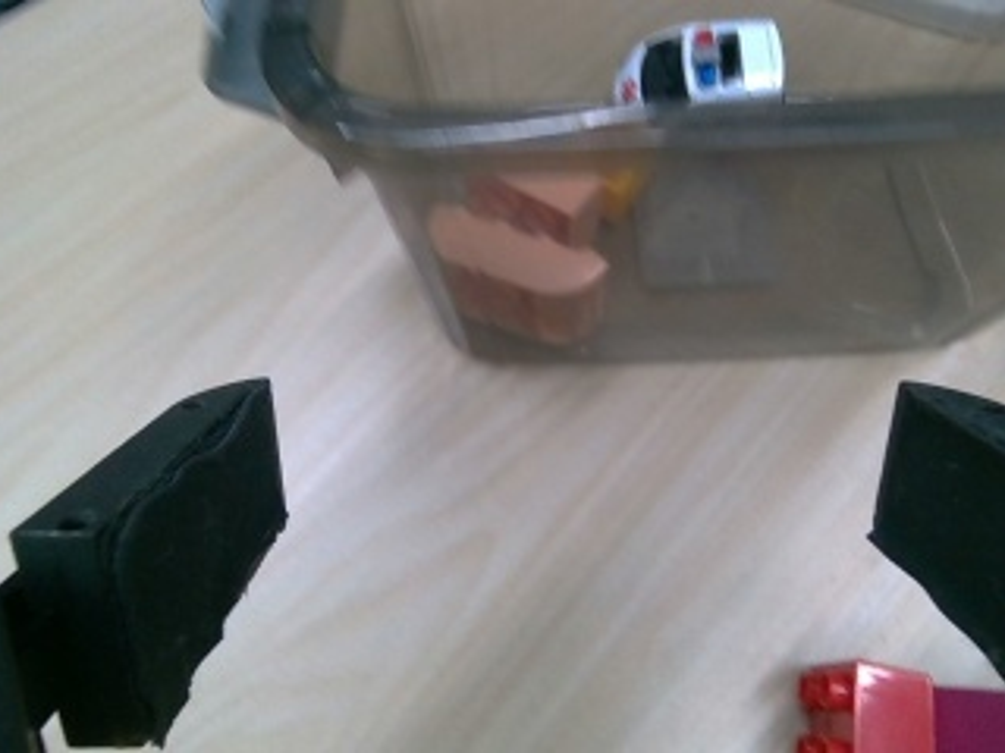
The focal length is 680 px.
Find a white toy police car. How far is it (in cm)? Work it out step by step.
Pixel: (711, 61)
Opposite edges: (626, 61), (783, 61)
Span in pixels = 783 - 626 = 157 px
Actual span ~ 5.8 cm
Depth = focal length * actual span / span in pixels = 680 * 5.8 / 157 = 25.1 cm
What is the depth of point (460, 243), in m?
0.170
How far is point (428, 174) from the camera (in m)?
0.128
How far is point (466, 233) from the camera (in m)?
0.166
